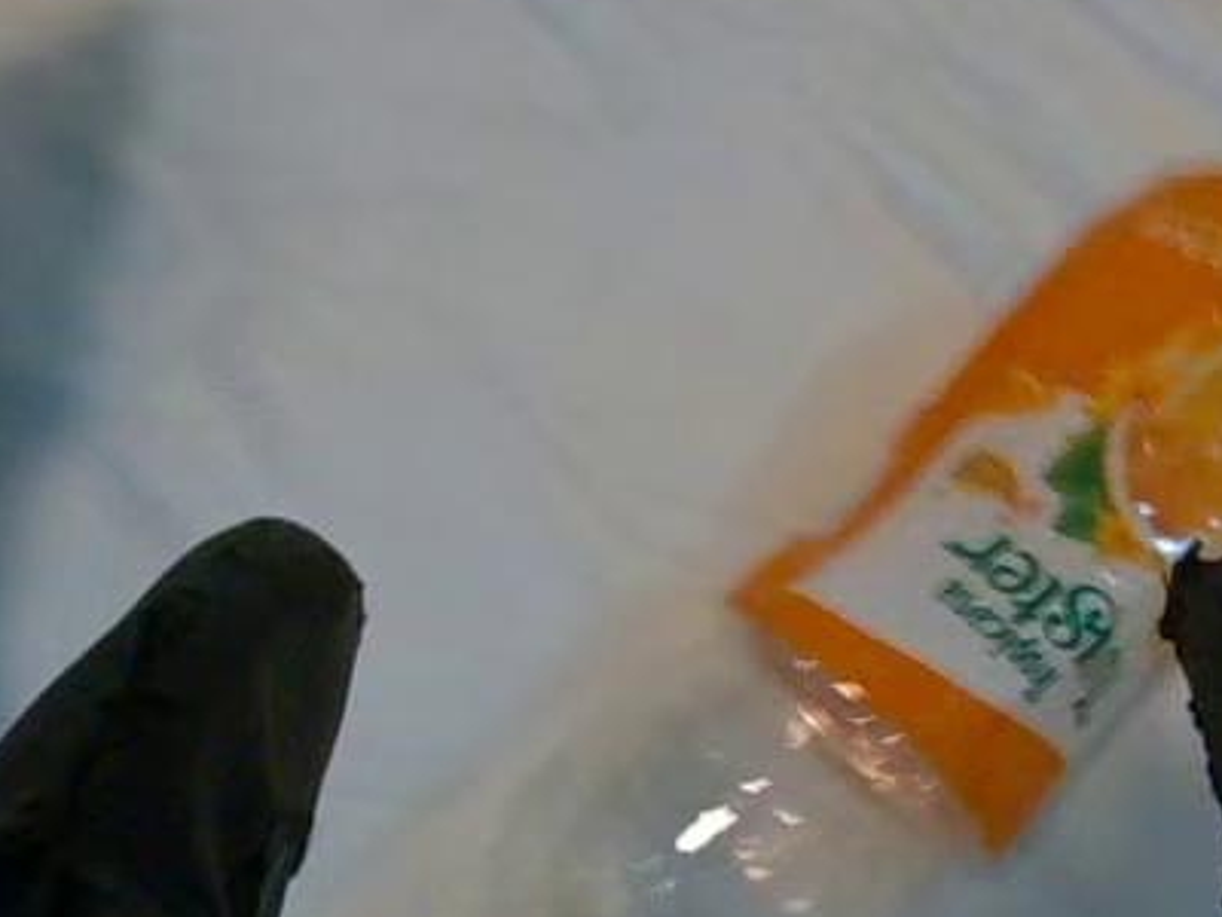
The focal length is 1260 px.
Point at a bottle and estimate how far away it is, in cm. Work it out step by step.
Pixel: (725, 860)
Opposite edges: (737, 590), (1006, 849)
Size in pixels = √((1006 - 737)² + (849 - 590)²) = 373 px
True size ≈ 4.8 cm
Distance from the camera = focal length · true size / size in pixels = 1260 · 4.8 / 373 = 16.2 cm
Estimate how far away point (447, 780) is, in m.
0.20
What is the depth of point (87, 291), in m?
0.26
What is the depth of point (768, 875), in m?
0.17
